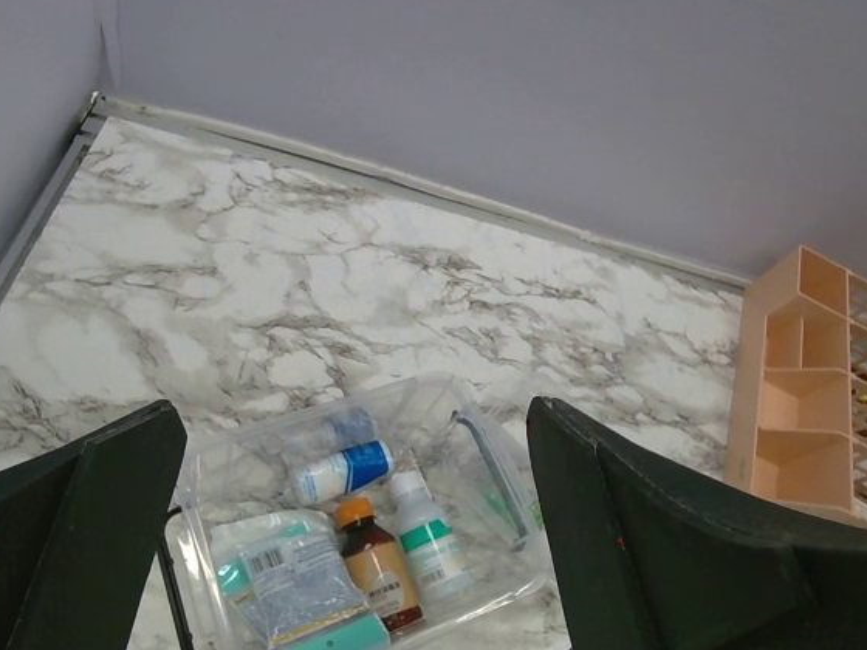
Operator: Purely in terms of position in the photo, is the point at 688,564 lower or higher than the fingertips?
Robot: lower
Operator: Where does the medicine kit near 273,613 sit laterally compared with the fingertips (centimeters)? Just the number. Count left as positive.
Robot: 6.8
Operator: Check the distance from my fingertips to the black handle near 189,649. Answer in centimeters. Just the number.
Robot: 30.5
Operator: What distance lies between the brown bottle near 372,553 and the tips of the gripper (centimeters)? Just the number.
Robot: 33.4
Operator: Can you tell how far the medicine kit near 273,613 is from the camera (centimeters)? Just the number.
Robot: 41.4
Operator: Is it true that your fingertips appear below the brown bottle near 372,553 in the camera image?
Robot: no
